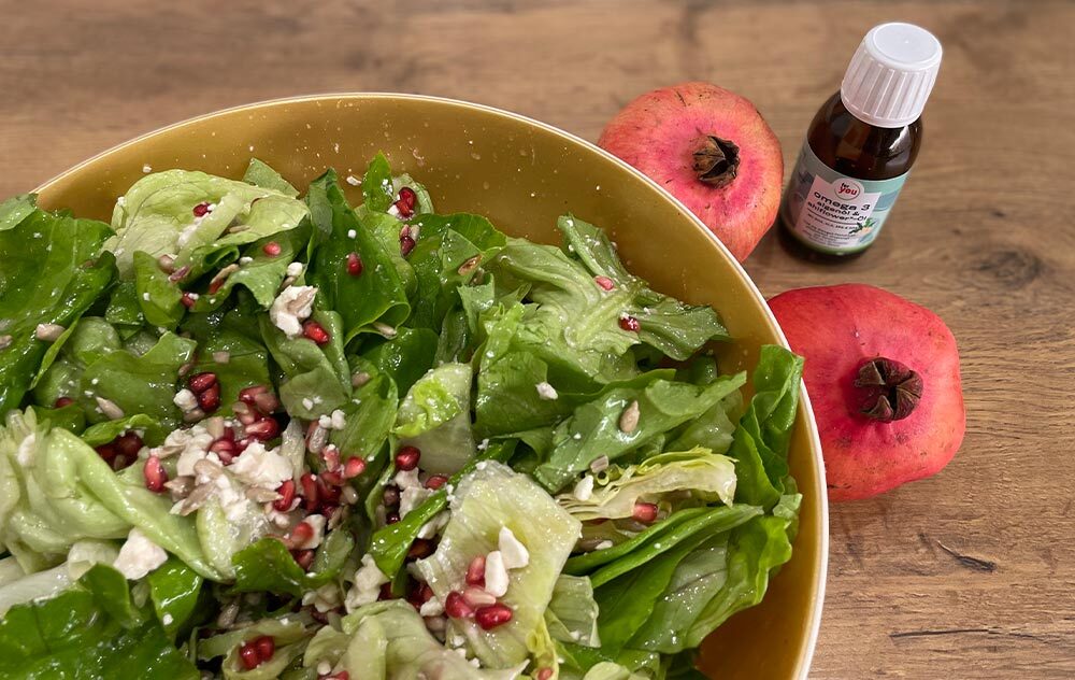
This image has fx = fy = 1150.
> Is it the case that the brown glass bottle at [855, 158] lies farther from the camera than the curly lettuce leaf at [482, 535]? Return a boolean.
True
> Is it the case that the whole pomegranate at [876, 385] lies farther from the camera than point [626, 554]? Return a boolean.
True
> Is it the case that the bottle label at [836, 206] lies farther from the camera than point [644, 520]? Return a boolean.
True
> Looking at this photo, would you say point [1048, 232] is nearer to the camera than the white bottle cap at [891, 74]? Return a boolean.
False
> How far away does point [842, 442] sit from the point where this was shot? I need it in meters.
0.411 meters
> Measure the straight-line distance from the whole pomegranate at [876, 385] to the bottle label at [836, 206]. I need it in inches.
3.6 inches
